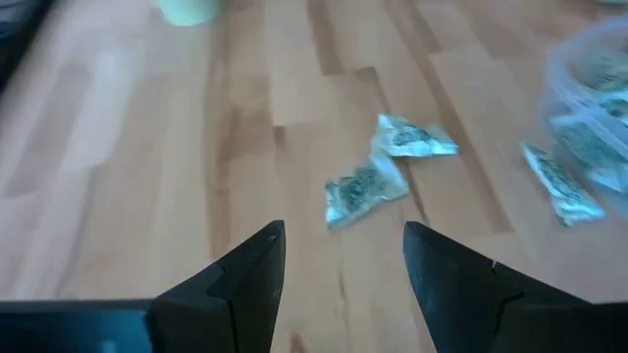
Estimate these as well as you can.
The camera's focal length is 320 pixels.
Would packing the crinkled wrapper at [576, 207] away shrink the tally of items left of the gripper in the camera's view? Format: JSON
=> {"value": "no"}
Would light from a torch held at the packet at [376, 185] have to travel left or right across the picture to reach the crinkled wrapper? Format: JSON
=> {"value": "right"}
